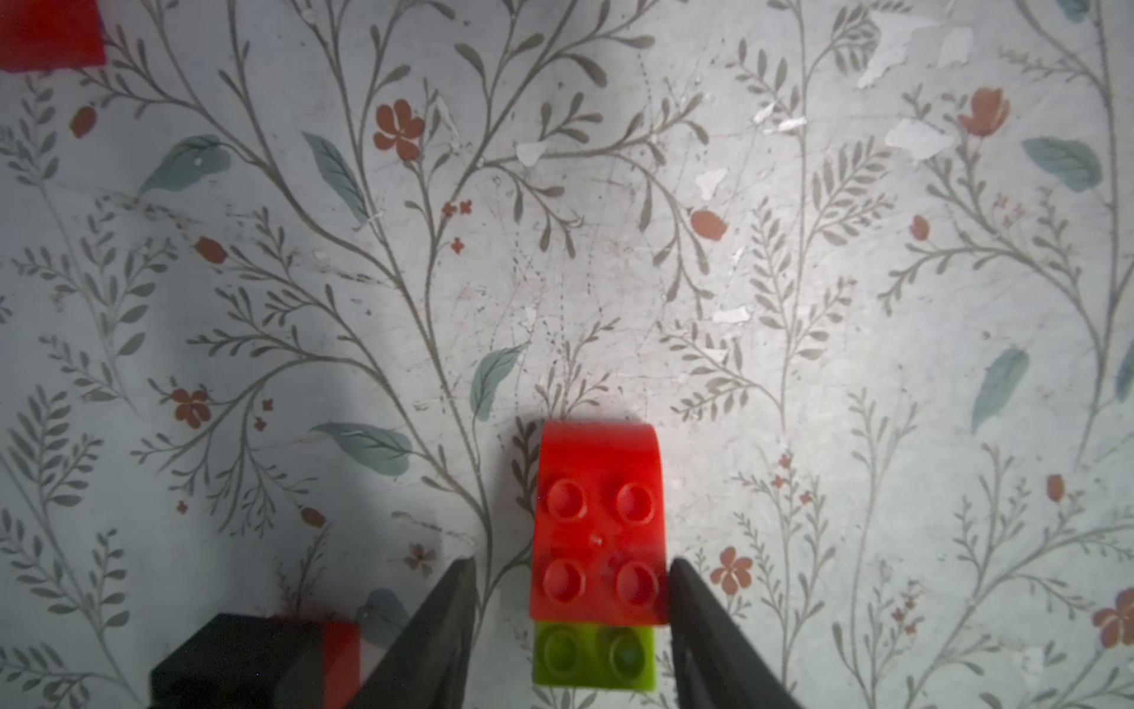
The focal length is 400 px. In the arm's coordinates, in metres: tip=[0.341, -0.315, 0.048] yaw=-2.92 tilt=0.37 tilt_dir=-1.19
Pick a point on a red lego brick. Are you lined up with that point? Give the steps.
Red lego brick: at (598, 522)
Going straight down, the gripper lands at: (566, 577)
Gap right in the image ≈ 0.007 m
Gap up in the image ≈ 0.013 m
Image right, in the arm's axes = (cos(yaw), sin(yaw)) = (cos(-2.92), sin(-2.92)) = (-0.976, -0.220)
Image up, in the arm's axes = (-sin(yaw), cos(yaw)) = (0.220, -0.976)
Move = gap right · image right + gap up · image up = 0.007 · (-0.976, -0.220) + 0.013 · (0.220, -0.976) = (-0.004, -0.014) m
New position = tip + move = (0.341, -0.315) + (-0.004, -0.014) = (0.337, -0.329) m
Length of the move = √((-0.004)² + (-0.014)²) = 0.015 m
Lined up (within 0.02 m)? 0.015 < 0.02, so yes
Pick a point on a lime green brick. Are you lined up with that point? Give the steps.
Lime green brick: at (593, 653)
Going straight down, the gripper lands at: (566, 577)
Gap right in the image ≈ 0.006 m
Gap up in the image ≈ -0.016 m
Image right, in the arm's axes = (cos(yaw), sin(yaw)) = (cos(-2.92), sin(-2.92)) = (-0.976, -0.220)
Image up, in the arm's axes = (-sin(yaw), cos(yaw)) = (0.220, -0.976)
Move = gap right · image right + gap up · image up = 0.006 · (-0.976, -0.220) + (-0.016) · (0.220, -0.976) = (-0.009, 0.014) m
New position = tip + move = (0.341, -0.315) + (-0.009, 0.014) = (0.332, -0.301) m
Length of the move = √((-0.009)² + 0.014²) = 0.017 m
Lined up (within 0.02 m)? 0.017 < 0.02, so yes
